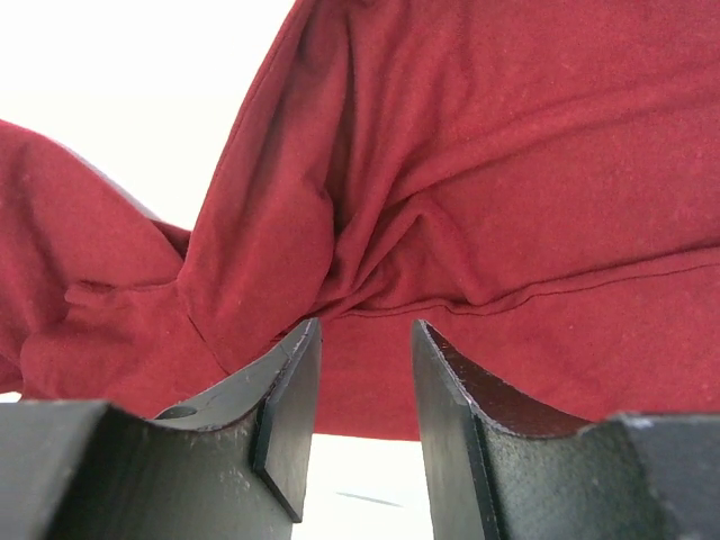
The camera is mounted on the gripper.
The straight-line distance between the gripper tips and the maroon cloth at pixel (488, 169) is 11.6 cm.
